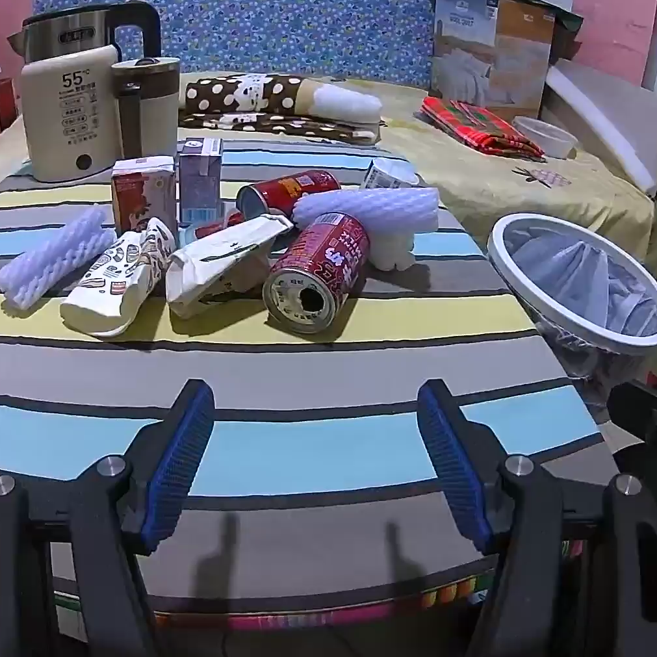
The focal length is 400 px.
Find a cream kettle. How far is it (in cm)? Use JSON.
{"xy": [70, 119], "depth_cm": 38.0}
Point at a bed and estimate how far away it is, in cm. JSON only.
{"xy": [518, 191], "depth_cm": 75.7}
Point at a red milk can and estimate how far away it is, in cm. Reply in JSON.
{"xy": [314, 275], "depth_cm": 23.2}
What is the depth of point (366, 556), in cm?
14.5
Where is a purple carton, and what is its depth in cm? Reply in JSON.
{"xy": [198, 181], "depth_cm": 32.8}
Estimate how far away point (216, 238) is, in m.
0.259
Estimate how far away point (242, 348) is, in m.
0.241
